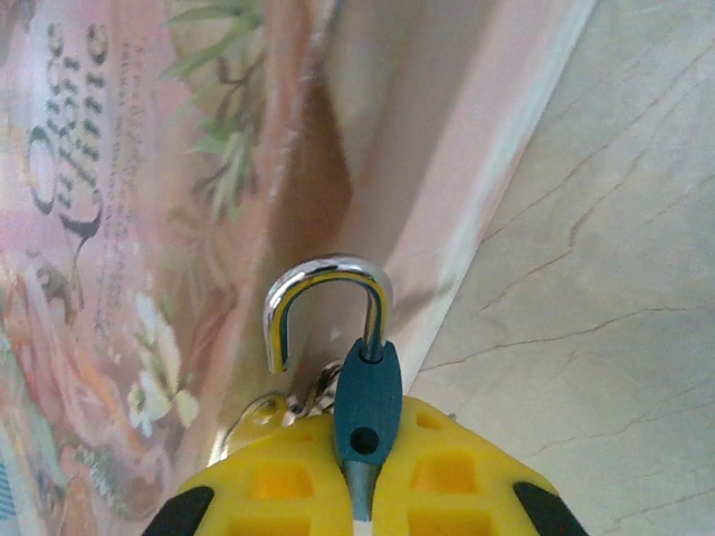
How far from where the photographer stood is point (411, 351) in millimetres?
141

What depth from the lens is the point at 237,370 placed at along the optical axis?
0.080 m

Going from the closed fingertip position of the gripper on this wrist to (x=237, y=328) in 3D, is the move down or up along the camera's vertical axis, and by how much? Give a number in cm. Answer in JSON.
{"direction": "up", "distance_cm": 2.5}

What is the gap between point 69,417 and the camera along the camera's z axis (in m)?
0.139

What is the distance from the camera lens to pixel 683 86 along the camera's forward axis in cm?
10.0

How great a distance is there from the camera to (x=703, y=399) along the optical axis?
0.102 metres

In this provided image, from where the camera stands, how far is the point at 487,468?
0.066 meters

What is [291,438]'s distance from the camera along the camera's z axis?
0.253 ft

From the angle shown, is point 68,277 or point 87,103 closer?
point 87,103

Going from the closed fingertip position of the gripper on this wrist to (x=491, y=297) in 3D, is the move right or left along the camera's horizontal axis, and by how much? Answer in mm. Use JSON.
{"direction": "right", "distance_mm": 41}

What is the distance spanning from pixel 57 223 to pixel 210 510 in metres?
0.109

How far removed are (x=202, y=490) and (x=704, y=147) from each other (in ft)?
0.402

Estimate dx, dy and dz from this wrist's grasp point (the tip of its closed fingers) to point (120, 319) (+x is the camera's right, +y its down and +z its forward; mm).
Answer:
(-58, -23, 14)

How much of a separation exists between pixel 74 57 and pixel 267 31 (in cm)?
7.6

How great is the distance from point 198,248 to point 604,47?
0.109 m

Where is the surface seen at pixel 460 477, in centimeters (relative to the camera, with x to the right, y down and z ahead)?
(1.7, 3.3, 6.8)

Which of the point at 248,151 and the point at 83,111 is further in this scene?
the point at 83,111

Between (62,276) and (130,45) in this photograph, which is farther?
(62,276)

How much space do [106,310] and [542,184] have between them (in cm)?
12.1

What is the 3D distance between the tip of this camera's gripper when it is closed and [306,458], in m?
0.024

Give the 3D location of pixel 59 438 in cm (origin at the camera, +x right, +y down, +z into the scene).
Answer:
(-10.0, 5.8, 14.8)

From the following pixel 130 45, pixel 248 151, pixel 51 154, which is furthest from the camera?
pixel 51 154

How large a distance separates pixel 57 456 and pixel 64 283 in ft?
0.221

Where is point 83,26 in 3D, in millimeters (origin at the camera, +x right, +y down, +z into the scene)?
(-64, -58, 103)

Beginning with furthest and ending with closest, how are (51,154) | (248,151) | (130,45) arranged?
(51,154), (130,45), (248,151)

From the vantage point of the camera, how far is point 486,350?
13.7cm

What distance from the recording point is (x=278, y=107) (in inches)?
2.50
